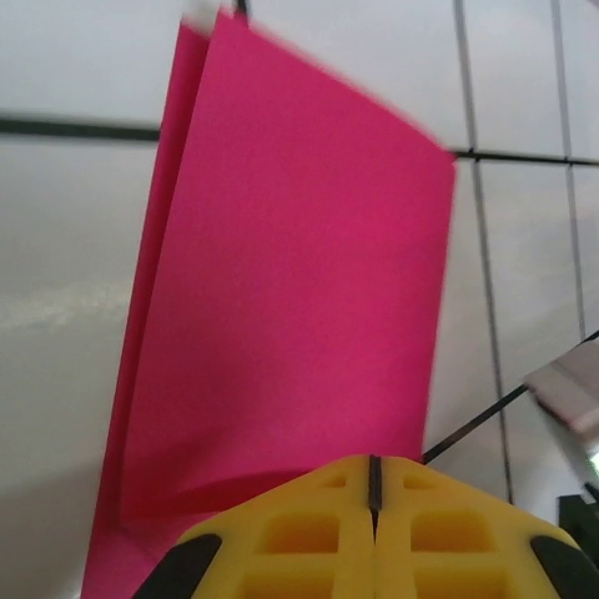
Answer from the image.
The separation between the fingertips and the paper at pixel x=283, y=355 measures 41 millimetres.
